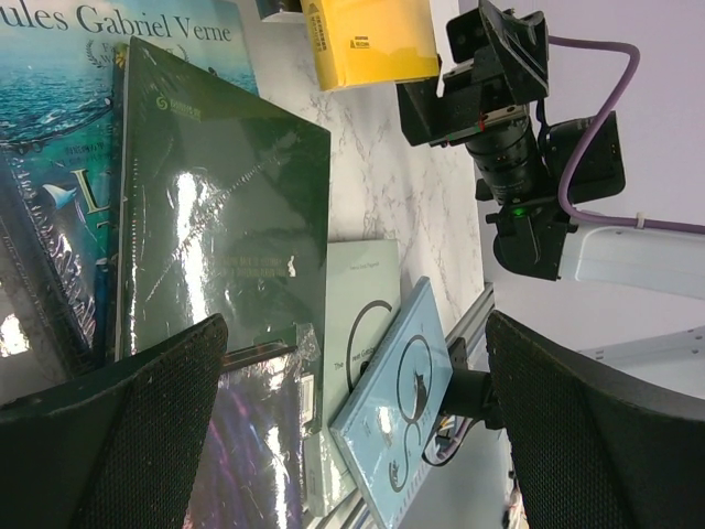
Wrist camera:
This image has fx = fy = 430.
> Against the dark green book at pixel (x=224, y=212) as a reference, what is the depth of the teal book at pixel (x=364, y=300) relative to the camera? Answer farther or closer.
farther
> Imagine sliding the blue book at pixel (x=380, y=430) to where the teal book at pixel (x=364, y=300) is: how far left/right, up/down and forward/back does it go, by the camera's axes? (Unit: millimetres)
left 15 mm; up 117 mm; forward 5 mm
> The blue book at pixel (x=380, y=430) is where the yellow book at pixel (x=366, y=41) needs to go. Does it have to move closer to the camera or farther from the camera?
farther
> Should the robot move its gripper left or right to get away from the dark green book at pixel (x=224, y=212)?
right
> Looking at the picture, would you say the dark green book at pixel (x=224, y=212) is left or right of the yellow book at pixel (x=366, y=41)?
left
